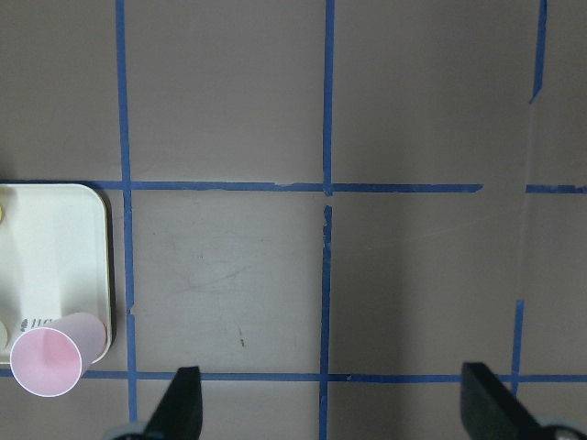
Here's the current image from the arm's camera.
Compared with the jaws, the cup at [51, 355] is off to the left.
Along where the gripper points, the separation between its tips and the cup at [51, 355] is 30 cm.
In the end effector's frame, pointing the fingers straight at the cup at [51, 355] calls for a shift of 29 cm to the left and 13 cm down.
